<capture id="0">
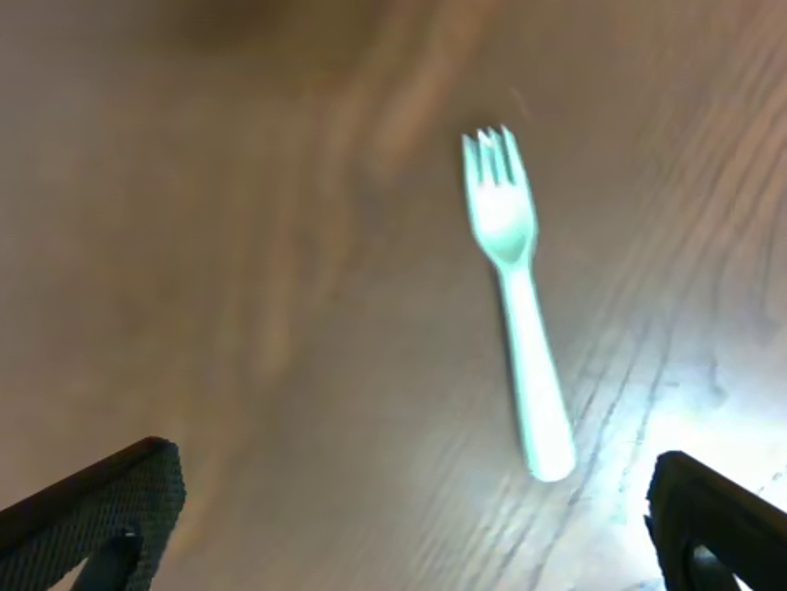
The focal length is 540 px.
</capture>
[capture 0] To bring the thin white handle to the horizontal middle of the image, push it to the left.
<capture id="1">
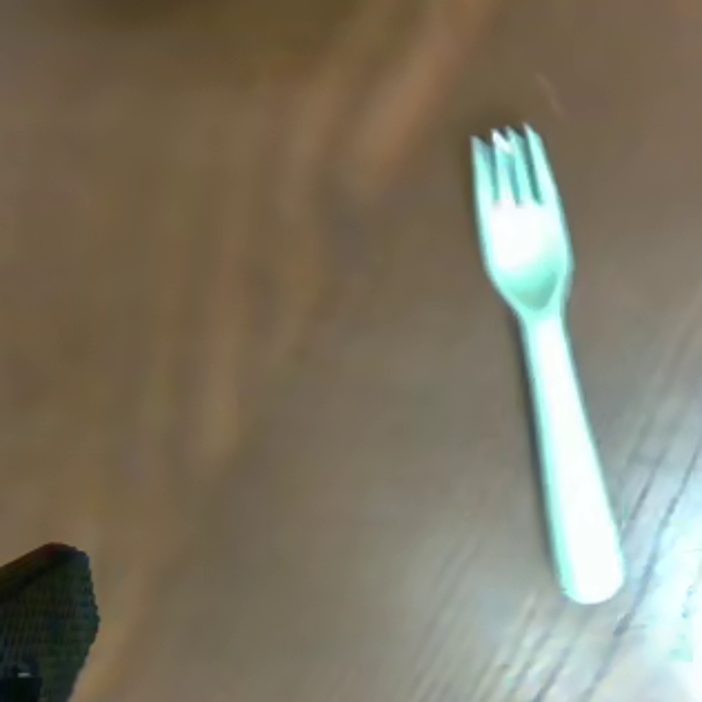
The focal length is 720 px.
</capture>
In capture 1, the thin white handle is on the right.
